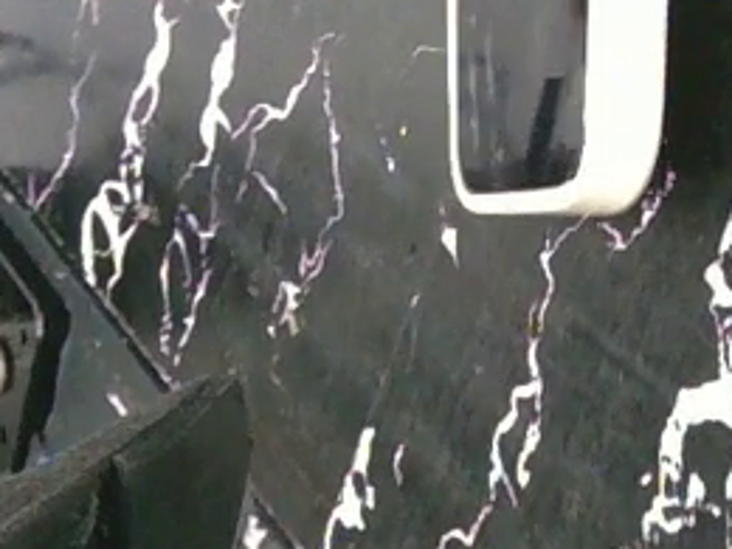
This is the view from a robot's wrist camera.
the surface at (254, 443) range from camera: 32 centimetres.
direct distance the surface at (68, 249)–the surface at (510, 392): 20 centimetres.
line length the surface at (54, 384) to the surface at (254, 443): 12 centimetres.
